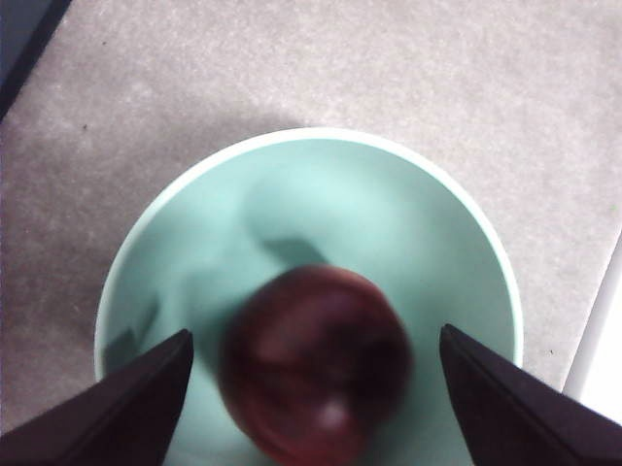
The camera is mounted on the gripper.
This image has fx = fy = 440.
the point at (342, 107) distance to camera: 19.0 cm
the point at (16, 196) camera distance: 16.8 cm
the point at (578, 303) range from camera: 20.0 cm
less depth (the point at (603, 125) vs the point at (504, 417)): the point at (504, 417)
